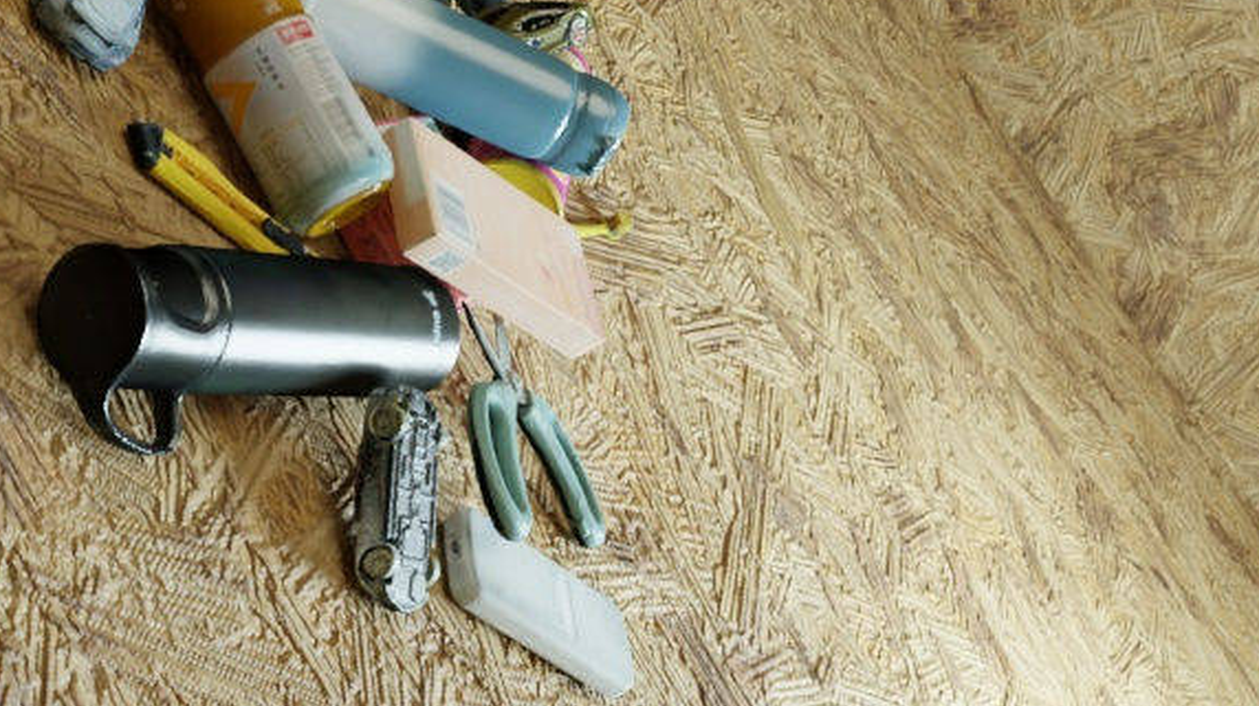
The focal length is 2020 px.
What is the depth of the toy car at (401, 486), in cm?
94.8
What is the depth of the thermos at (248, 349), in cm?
92.4
